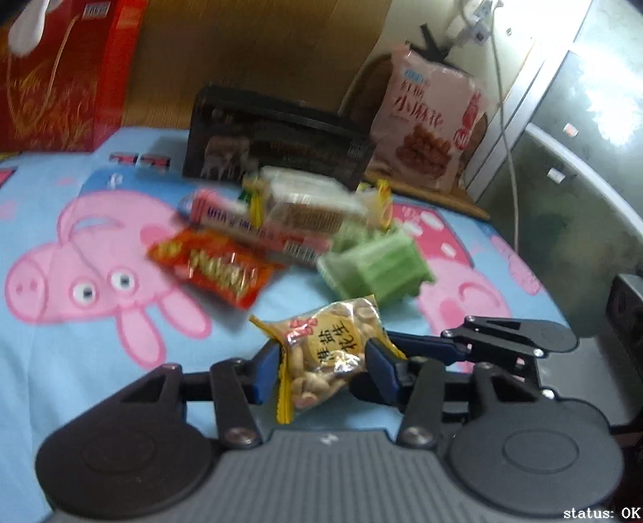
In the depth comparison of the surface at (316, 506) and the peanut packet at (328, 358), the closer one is the surface at (316, 506).
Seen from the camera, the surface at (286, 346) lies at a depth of 14.4 cm.
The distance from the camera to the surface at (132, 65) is 27.3 cm.
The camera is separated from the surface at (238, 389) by 8.0 cm.
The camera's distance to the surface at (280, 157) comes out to 28.7 cm.
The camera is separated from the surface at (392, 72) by 40.7 cm.
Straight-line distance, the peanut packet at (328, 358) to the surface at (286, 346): 2.2 cm.
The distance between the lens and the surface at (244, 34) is 30.8 cm.
